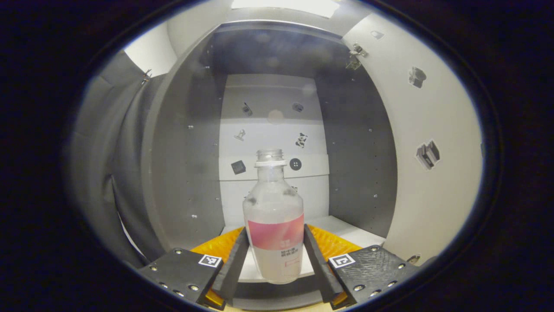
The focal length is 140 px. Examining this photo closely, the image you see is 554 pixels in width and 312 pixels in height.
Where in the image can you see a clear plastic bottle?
[272,207]

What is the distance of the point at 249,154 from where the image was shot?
0.426 m

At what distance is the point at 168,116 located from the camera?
129mm

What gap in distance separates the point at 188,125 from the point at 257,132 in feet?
0.876

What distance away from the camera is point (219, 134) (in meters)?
0.422

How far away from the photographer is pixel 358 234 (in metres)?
0.249

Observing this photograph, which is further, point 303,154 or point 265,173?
point 303,154

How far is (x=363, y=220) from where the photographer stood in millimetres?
261

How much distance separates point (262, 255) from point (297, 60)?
58.8 cm

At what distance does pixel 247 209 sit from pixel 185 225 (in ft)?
0.443

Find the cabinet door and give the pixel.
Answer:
(433, 130)

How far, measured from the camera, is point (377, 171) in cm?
23.9

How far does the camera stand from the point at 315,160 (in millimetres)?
454

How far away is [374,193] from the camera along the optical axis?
0.244m

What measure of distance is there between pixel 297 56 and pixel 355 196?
0.532 metres

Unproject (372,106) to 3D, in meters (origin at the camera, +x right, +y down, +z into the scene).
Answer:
(0.218, -0.131, 0.236)

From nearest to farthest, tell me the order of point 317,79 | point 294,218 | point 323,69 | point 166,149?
1. point 294,218
2. point 166,149
3. point 323,69
4. point 317,79

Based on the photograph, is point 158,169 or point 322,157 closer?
point 158,169

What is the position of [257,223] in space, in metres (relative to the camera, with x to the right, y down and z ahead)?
(-0.015, 0.063, 0.103)
